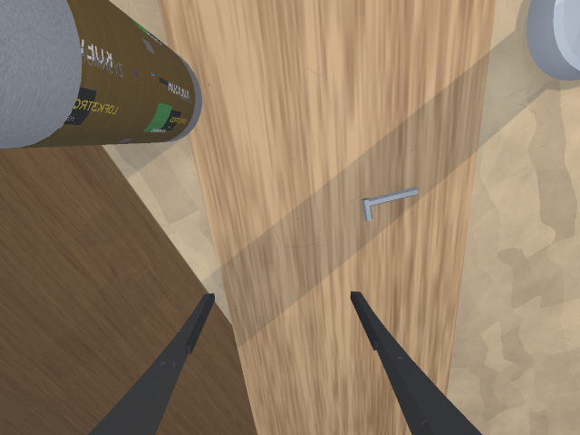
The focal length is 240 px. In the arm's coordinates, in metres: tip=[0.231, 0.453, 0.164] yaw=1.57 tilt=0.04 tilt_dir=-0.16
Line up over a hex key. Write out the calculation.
Hex key: pixel (384, 199)
Spot straight below the gripper: (283, 235)
Offset right in the picture ≈ 0.084 m
Offset up in the picture ≈ 0.034 m
Picture right, in the arm's axes = (cos(yaw), sin(yaw)) = (cos(1.57), sin(1.57)) = (0.001, 1.000)
Picture up, in the arm's axes = (-sin(yaw), cos(yaw)) = (-1.000, 0.001)
Move = offset right · picture right + offset up · picture up = 0.084 · (0.001, 1.000) + 0.034 · (-1.000, 0.001) = (-0.034, 0.084) m
Target = tip + move = (0.231, 0.453) + (-0.034, 0.084) = (0.197, 0.537) m
Length of the move = √((-0.034)² + 0.084²) = 0.091 m
Already lined up (within 0.02 m)? 0.091 ≥ 0.02, so no
